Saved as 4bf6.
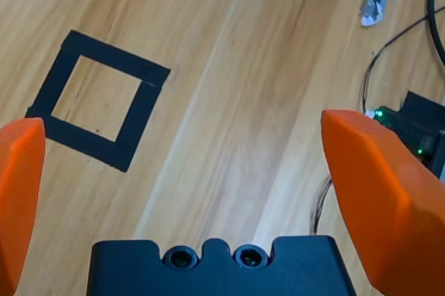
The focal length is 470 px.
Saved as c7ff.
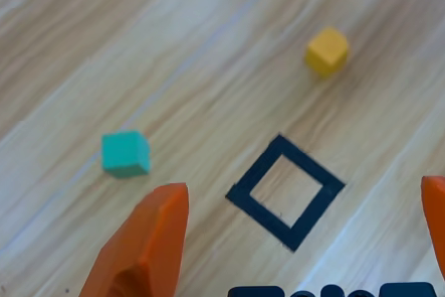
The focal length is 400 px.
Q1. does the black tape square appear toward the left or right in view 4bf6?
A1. left

